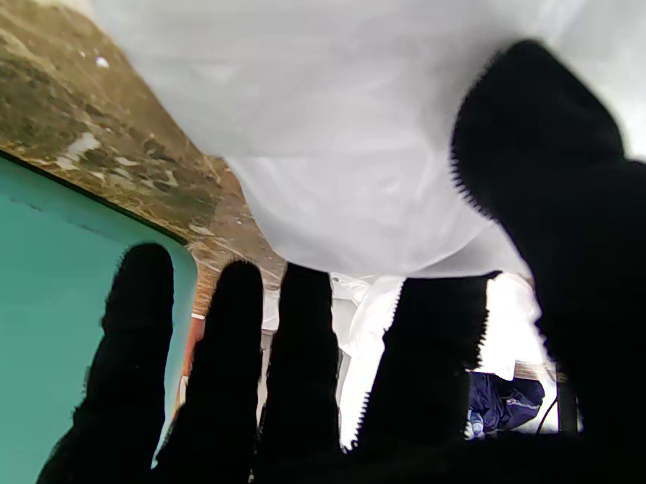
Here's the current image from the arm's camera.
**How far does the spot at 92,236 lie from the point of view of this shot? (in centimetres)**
I'd say 16.8 cm.

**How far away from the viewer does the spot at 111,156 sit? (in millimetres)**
Close to 137 mm.

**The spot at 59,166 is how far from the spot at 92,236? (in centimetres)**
About 3.4 cm.

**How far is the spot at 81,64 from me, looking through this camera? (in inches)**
I'd estimate 3.7 in.

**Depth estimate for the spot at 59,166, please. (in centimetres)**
14.9 cm.

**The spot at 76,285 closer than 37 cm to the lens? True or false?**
True

